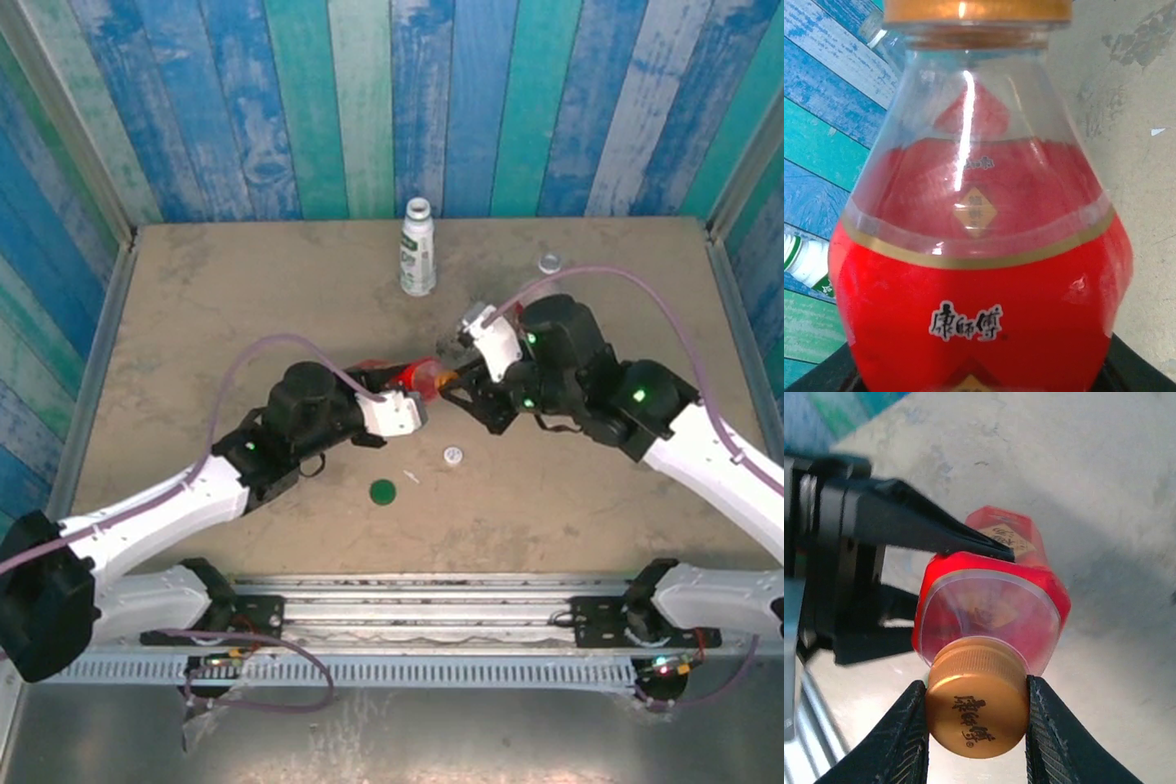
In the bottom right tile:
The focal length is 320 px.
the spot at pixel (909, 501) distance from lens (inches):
6.1
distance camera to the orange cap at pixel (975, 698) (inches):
3.1
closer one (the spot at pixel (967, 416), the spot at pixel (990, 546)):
spot at pixel (990, 546)
